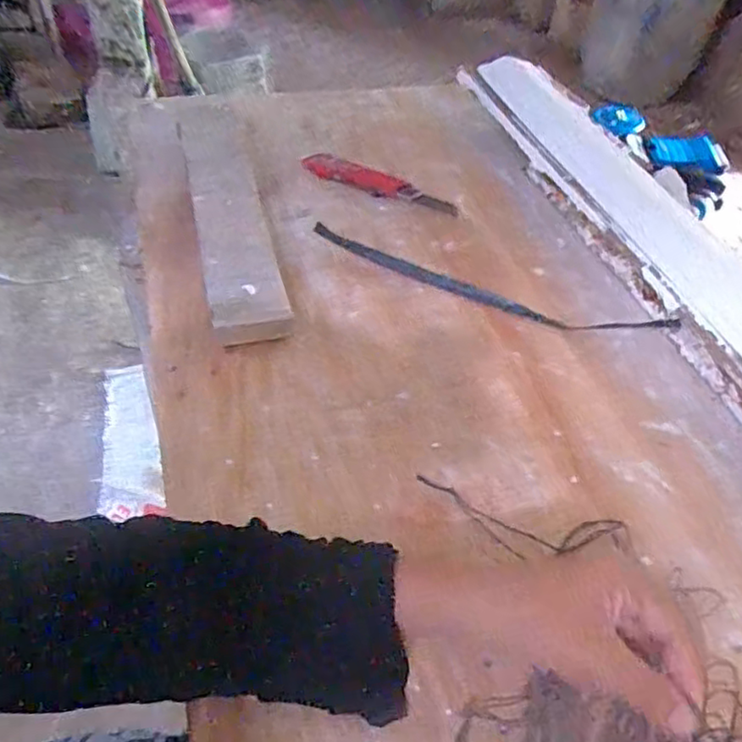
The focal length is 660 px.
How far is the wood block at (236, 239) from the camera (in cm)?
66.2
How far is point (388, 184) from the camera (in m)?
0.713
